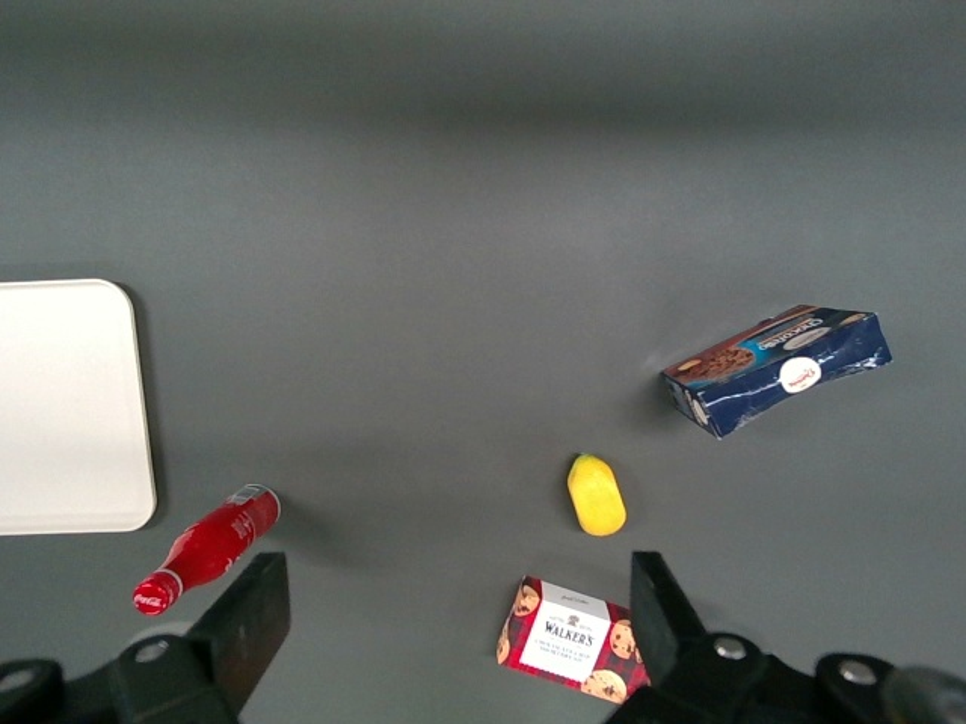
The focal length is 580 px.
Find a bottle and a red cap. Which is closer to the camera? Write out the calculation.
Bottle: at (203, 554), depth ~ 47.7 cm
Red cap: at (159, 589), depth ~ 43.0 cm
Comparison: 43.0 < 47.7
Answer: red cap
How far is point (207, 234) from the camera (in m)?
0.576
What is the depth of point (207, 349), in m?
0.591
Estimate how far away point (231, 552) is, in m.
0.505
